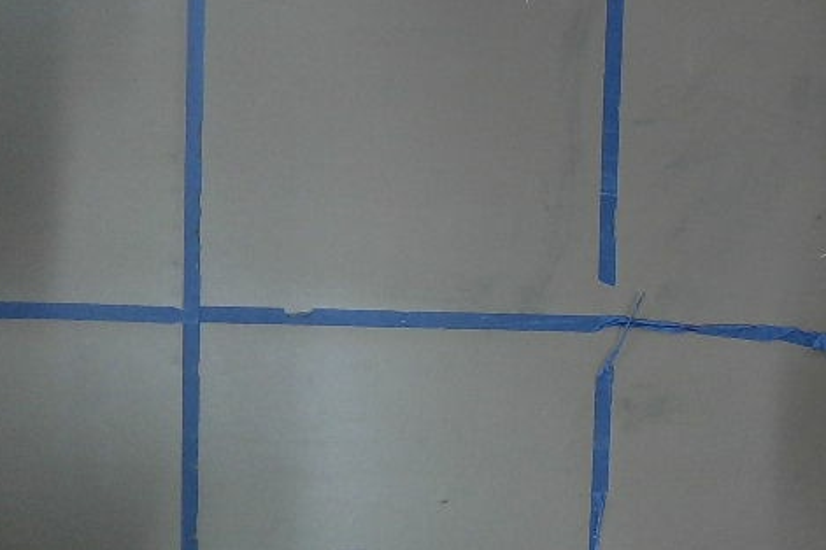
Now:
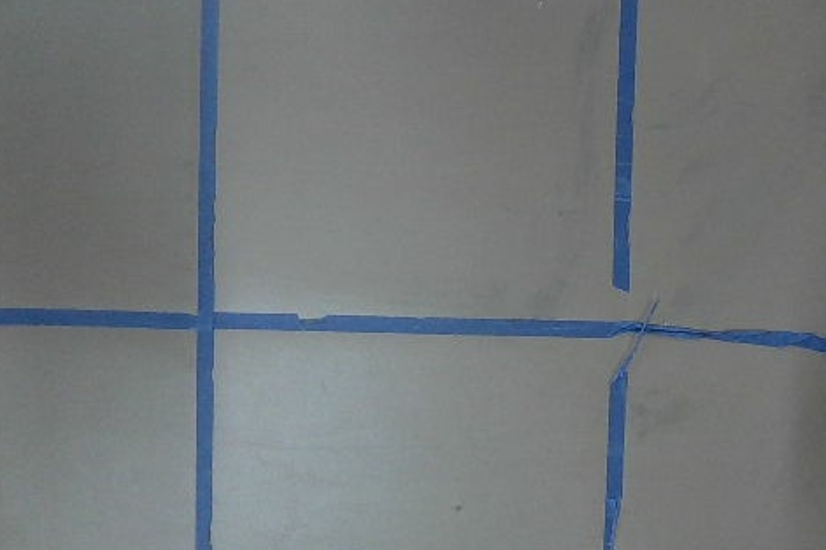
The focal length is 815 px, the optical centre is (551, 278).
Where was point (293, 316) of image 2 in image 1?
[280, 310]
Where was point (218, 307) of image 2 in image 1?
[204, 301]
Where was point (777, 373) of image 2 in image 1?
[762, 367]
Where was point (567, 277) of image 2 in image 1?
[553, 272]
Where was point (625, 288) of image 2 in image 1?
[611, 282]
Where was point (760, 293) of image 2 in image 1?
[744, 287]
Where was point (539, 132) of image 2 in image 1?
[525, 127]
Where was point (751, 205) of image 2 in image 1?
[736, 200]
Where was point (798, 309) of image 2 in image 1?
[783, 303]
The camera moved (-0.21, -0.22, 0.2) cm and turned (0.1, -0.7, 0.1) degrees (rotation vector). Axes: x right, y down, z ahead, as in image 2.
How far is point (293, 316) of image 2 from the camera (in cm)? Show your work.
Same point in image 1: (280, 310)
Lens distortion: small
Without the rotation = (280, 310) rotated by (-0.1, 0.7, -0.1) degrees = (291, 312)
Shift in y = 312 − 316 = -4 px, too small to triangulate
Depth ≈ 48.0 cm
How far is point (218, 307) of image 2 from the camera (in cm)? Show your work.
Same point in image 1: (204, 301)
Lens distortion: small
Without the rotation = (204, 301) rotated by (-0.1, 0.7, -0.1) degrees = (216, 303)
Shift in y = 303 − 307 = -4 px, too small to triangulate
Depth ≈ 48.0 cm
